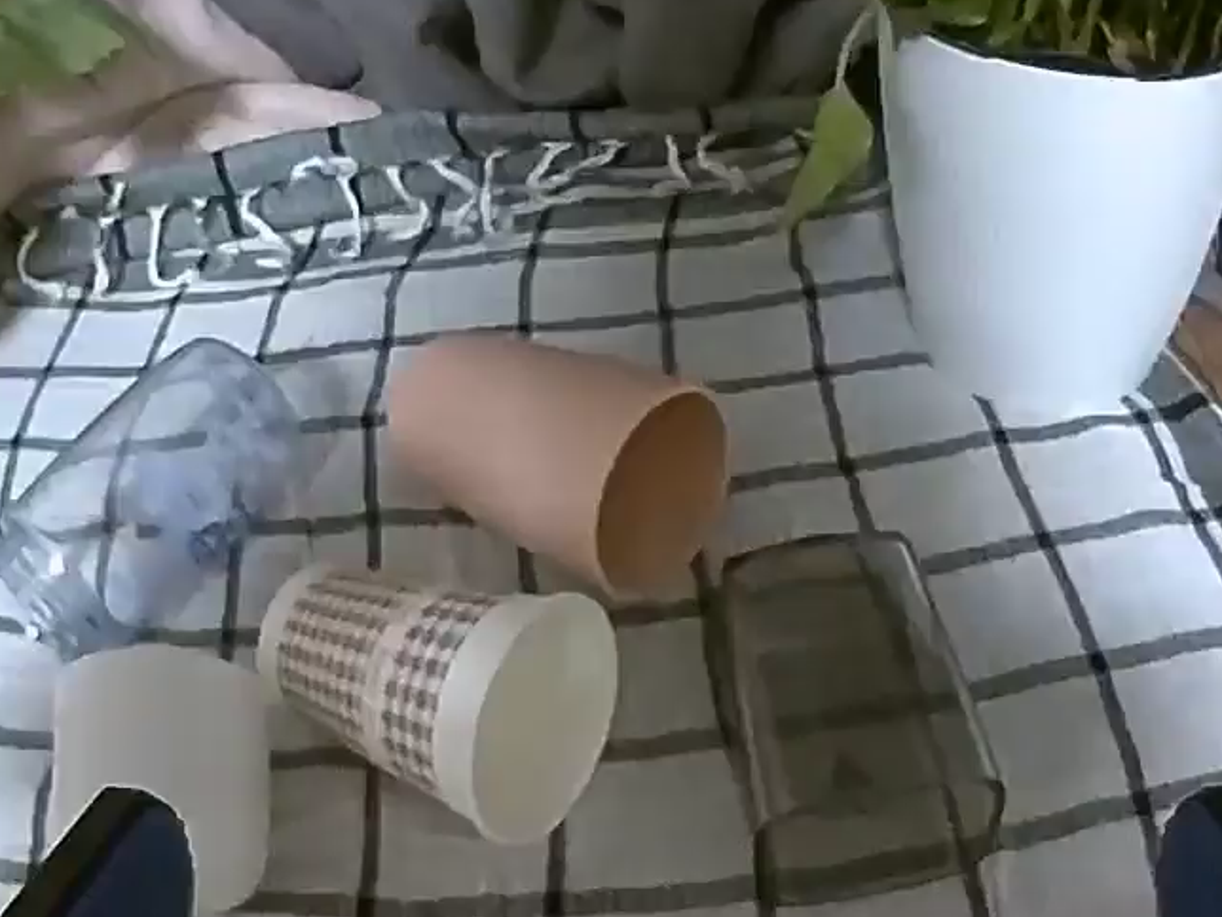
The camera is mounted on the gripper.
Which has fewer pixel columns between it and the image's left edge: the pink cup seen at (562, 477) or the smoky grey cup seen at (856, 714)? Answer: the pink cup
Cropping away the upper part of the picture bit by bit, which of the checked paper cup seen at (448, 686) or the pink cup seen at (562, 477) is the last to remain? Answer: the checked paper cup
